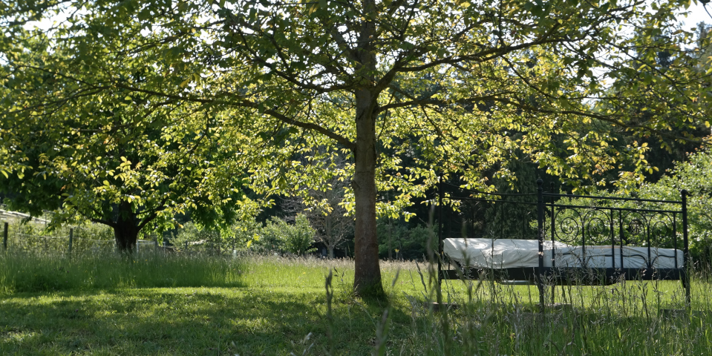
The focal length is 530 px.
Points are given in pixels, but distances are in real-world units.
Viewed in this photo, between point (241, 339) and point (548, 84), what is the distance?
4645 millimetres

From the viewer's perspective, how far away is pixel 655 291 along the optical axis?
3.35 metres

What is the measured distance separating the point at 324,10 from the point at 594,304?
3.56 meters

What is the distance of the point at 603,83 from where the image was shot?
24.7 ft

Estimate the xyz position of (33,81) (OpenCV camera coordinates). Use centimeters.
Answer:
(-377, -113, 617)

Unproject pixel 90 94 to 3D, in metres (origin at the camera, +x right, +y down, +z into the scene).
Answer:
(-3.45, -1.08, 6.86)

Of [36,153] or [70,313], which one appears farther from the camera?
[36,153]

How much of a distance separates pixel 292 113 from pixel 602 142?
5212 mm

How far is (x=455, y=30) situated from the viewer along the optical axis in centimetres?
751

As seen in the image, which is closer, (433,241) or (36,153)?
(433,241)

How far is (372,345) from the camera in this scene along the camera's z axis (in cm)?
510

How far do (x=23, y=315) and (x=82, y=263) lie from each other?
510cm

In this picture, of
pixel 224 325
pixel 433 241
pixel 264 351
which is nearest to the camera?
pixel 433 241

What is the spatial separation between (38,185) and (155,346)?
1359 centimetres

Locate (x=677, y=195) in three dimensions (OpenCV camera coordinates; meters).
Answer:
(9.44, 0.51, 15.48)

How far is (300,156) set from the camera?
2784cm

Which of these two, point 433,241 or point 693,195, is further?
point 693,195

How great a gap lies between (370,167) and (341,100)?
14.3 ft

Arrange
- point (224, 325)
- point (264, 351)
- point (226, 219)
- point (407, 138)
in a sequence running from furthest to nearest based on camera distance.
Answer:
point (226, 219), point (407, 138), point (224, 325), point (264, 351)

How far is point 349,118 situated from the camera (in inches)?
432

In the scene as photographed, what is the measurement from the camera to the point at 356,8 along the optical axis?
6.15 m

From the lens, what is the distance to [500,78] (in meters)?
8.49

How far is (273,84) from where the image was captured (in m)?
7.36
